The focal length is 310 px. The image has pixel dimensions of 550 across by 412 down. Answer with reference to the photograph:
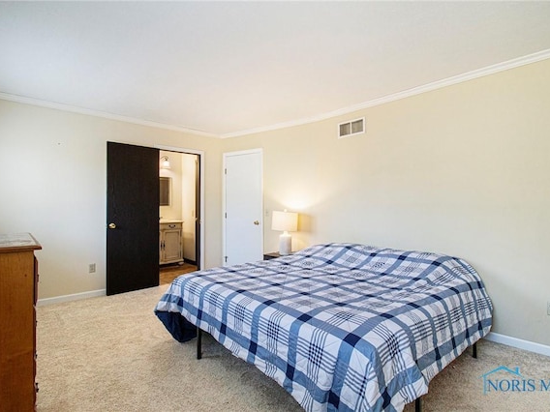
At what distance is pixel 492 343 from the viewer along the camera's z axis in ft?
8.55

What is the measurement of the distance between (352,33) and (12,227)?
3.88 metres

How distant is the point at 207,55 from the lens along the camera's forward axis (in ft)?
7.94

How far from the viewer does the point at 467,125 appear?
278 centimetres

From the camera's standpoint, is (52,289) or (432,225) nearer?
(432,225)

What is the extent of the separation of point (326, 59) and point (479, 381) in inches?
102

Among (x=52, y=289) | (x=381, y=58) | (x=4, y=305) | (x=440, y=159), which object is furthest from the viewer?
(x=52, y=289)

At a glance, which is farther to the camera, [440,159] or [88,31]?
[440,159]

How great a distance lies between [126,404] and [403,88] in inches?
136

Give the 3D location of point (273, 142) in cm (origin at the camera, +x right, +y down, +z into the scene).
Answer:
(-2, -94, 456)

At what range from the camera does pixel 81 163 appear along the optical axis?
3.81m

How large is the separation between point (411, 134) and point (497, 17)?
4.22 ft

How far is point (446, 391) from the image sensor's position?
1924 millimetres

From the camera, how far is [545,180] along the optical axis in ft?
7.89

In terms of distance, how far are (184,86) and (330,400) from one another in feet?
9.55

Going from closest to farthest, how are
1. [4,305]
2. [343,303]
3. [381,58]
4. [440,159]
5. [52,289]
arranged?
[4,305]
[343,303]
[381,58]
[440,159]
[52,289]

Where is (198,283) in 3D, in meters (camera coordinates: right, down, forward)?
(-0.59, 0.60, 2.36)

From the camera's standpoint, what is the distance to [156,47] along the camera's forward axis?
7.58 feet

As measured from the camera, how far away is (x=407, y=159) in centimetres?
317

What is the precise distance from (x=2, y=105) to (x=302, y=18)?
11.1 feet

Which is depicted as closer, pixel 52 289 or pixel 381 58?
pixel 381 58

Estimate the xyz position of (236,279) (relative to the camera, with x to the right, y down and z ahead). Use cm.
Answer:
(-30, 58, 241)

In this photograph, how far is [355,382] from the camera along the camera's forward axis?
4.37 feet
